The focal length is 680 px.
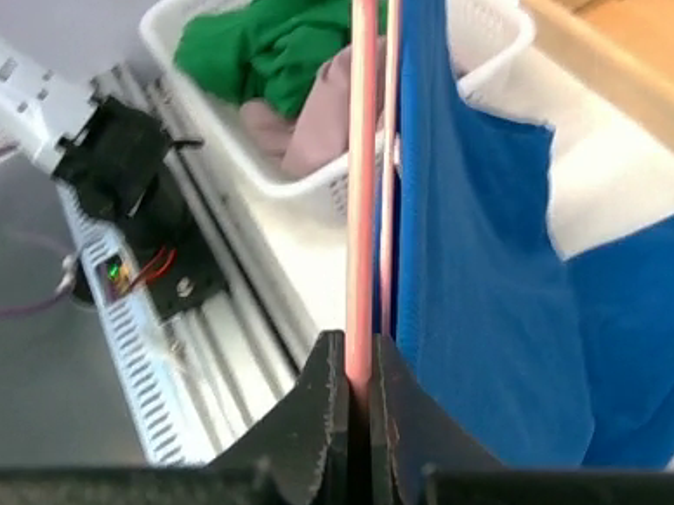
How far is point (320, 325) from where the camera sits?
22.08 inches

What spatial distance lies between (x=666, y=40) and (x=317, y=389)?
64.1 cm

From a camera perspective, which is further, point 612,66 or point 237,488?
point 612,66

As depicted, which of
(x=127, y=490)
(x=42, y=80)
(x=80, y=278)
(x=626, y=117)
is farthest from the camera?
(x=80, y=278)

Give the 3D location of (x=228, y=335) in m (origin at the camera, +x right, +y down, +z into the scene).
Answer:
(-0.092, 0.071, 0.582)

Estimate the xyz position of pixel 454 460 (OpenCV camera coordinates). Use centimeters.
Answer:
(1.4, 2.4, 7.8)

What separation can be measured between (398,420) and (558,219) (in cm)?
49.1

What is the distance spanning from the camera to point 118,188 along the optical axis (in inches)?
22.01

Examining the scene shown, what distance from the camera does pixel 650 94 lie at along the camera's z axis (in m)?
0.54

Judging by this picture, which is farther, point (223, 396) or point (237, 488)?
point (223, 396)

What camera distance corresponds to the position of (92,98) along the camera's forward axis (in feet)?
1.84

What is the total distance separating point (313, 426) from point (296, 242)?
1.739 ft

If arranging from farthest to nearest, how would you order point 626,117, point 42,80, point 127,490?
point 626,117
point 42,80
point 127,490

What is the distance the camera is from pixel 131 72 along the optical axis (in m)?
0.86

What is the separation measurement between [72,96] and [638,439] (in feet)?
1.59

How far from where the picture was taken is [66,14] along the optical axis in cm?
79.9

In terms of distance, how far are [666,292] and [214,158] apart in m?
0.46

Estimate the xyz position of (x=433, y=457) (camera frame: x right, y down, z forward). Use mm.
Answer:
(11, 24, 80)

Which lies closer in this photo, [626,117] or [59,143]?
[59,143]

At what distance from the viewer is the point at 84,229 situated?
2.323 feet

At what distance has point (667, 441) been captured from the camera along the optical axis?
40.9 cm

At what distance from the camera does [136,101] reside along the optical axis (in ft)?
2.68

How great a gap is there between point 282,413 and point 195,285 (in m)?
0.54
